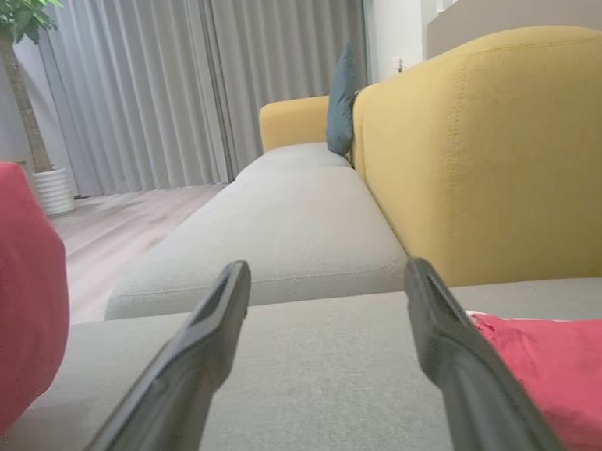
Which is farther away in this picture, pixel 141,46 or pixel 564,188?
pixel 141,46
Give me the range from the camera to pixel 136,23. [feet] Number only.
11.7
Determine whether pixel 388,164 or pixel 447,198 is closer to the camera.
pixel 447,198
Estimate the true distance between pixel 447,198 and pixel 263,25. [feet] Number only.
11.4
